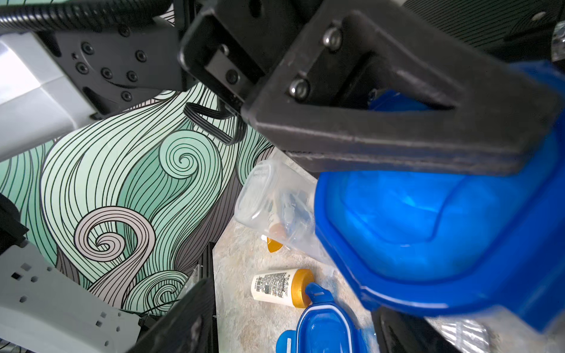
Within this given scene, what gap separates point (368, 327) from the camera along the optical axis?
0.619 ft

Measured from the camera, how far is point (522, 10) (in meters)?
0.148

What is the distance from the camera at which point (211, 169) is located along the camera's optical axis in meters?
0.594

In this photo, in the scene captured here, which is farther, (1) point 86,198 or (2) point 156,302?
(2) point 156,302

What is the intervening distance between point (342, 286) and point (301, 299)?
0.174 feet

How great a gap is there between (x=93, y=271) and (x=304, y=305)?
0.644m

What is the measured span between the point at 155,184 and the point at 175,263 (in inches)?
9.94

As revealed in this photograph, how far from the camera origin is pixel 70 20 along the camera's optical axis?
0.386ft

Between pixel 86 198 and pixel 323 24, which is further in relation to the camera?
pixel 86 198

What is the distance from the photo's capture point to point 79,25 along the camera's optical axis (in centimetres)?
11.9

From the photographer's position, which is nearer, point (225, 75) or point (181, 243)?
point (225, 75)

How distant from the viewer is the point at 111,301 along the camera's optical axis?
61.0 cm

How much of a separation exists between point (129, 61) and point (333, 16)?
0.430ft

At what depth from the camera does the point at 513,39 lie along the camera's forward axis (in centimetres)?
14.4

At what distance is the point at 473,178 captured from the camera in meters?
0.059

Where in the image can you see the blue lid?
(428, 229)

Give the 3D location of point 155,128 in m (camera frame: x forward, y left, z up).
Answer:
(0.513, 0.320, 0.114)

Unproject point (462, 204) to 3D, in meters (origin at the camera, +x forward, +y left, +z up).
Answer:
(0.060, -0.055, -0.008)
